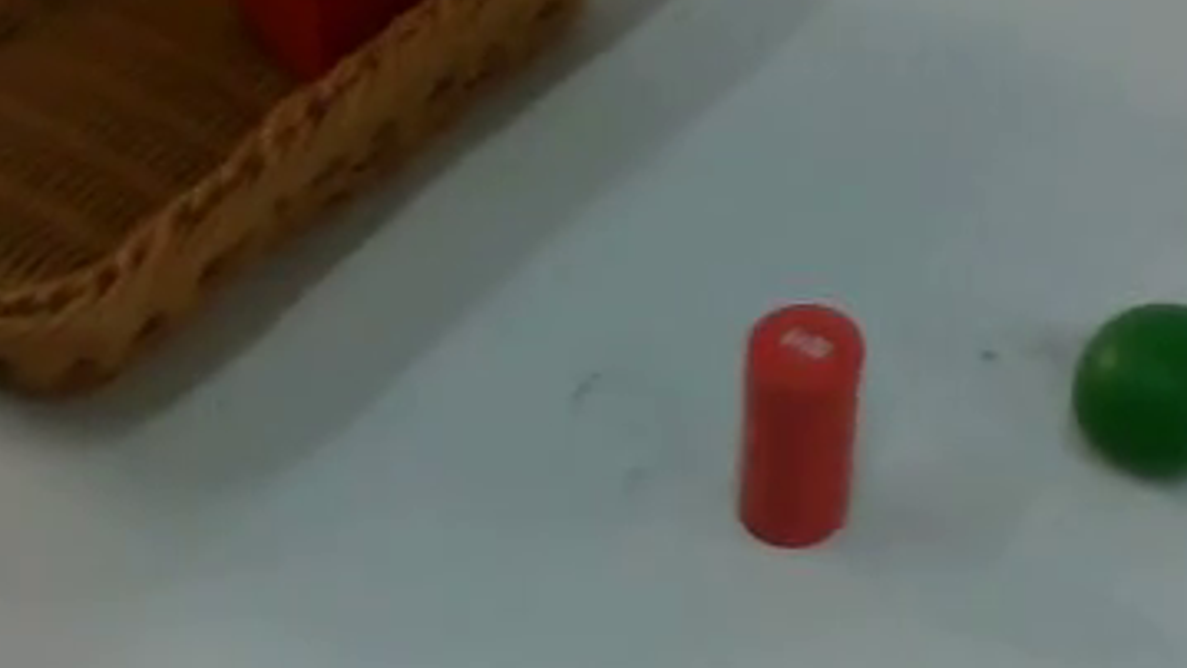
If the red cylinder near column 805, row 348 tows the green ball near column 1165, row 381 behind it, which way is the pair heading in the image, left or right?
left

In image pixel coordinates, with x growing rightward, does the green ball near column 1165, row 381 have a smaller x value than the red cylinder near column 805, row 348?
no

